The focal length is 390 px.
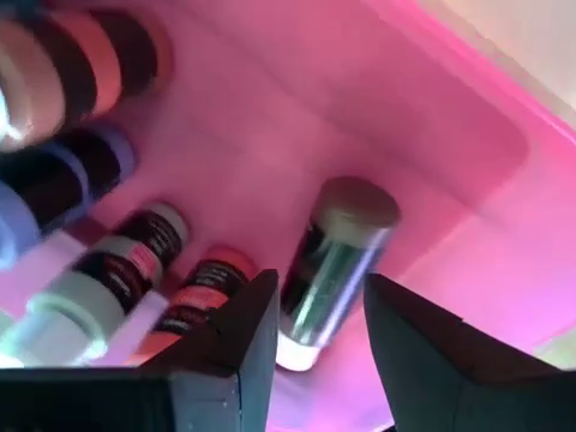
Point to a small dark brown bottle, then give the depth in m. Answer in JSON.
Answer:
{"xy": [330, 270], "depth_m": 0.158}

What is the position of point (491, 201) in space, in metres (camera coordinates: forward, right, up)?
(0.159, 0.083, 0.006)

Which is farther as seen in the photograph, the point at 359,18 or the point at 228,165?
the point at 228,165

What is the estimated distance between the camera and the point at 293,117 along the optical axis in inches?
6.37

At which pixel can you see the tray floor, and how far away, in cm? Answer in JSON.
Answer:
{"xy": [439, 157], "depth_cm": 15.5}

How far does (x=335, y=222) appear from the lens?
149 millimetres

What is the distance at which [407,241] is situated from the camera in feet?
0.581

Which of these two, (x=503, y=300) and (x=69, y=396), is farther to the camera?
(x=503, y=300)

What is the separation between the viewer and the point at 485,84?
0.138 metres

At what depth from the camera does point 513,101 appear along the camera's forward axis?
0.139 meters

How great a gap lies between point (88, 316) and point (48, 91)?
7.8 centimetres

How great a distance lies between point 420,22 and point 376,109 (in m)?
0.033

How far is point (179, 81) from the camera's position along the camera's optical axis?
0.166 meters

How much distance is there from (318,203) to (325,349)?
0.096 meters

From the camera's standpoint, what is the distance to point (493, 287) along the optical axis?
178mm

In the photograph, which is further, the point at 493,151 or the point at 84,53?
the point at 493,151

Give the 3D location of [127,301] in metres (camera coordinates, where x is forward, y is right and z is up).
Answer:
(0.152, -0.063, -0.034)

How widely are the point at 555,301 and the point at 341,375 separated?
10.8 centimetres

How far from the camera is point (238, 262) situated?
194 mm
